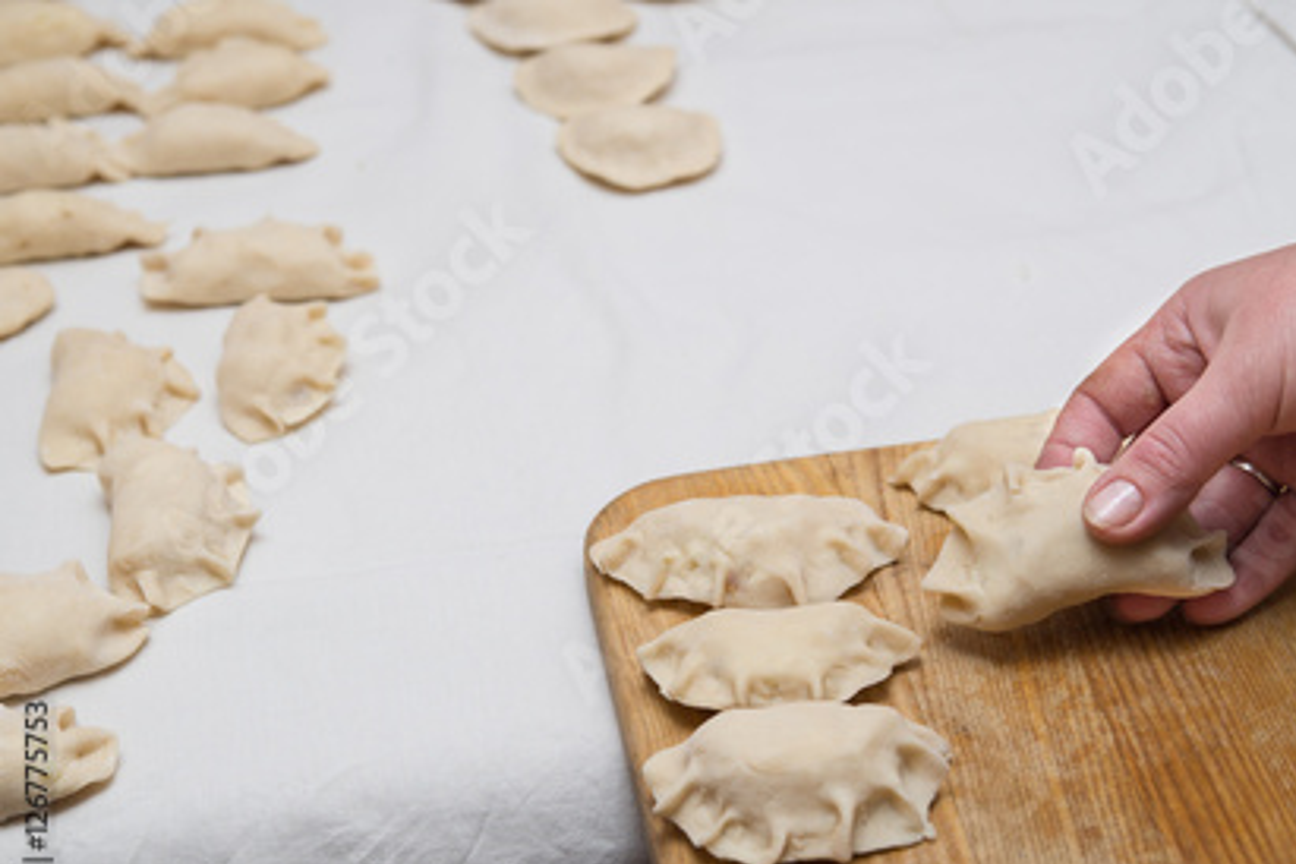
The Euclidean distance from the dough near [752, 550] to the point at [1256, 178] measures 295 mm.
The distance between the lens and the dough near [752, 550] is 663 mm.
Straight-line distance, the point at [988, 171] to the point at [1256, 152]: 102 mm.
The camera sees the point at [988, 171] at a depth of 853 mm.
